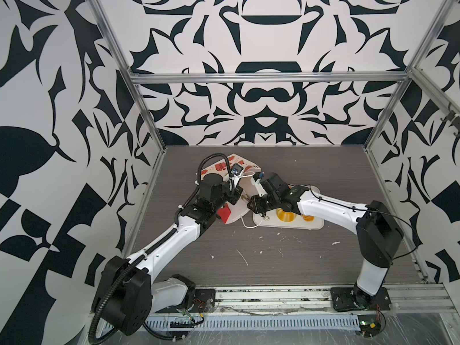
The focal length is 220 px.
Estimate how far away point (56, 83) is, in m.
0.611
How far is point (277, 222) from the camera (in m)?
0.950
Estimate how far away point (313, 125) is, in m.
1.180
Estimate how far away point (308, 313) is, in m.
0.724
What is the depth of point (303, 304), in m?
0.746
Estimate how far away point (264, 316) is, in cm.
72.2
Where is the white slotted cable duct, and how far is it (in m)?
(153, 323), 0.711 m
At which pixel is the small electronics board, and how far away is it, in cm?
(371, 323), 71.2 cm
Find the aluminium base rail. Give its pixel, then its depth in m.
(432, 299), 0.769 m
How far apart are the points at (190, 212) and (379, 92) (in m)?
0.997
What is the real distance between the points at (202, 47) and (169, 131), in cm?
51.3
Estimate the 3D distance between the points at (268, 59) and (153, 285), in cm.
89.4
